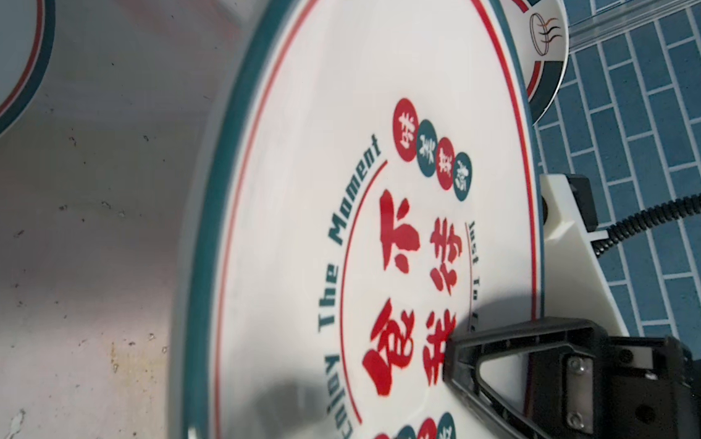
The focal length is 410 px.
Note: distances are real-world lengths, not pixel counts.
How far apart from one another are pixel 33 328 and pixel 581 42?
0.91 m

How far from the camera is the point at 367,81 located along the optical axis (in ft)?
0.40

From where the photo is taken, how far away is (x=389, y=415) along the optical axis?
12.2cm

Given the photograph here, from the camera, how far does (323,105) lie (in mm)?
101

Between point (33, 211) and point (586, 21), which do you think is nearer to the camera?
point (33, 211)

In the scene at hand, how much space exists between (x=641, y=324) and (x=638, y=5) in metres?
0.50

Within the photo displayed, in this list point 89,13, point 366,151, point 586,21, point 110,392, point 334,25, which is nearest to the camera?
point 334,25

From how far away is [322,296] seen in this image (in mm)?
94

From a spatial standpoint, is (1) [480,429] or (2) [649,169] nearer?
(1) [480,429]

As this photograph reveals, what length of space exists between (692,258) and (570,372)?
2.225 feet

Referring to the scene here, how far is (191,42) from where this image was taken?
0.28 meters

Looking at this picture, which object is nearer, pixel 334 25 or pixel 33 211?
pixel 334 25

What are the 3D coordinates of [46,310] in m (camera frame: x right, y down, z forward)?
(-0.140, 0.038, 0.179)

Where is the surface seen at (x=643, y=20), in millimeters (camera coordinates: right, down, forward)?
(497, -319, 757)

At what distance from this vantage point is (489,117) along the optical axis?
0.19 m

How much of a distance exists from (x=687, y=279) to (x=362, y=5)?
797 millimetres

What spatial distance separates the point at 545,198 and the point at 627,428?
0.313ft

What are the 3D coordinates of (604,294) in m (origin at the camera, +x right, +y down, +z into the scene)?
(0.116, 0.032, 0.203)

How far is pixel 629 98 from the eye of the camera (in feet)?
2.50

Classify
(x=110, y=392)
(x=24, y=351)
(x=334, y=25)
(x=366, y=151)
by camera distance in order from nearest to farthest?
(x=334, y=25), (x=366, y=151), (x=24, y=351), (x=110, y=392)

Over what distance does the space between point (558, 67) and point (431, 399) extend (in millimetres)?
408

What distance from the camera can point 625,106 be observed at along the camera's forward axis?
766 millimetres

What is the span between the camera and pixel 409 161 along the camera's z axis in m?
0.15
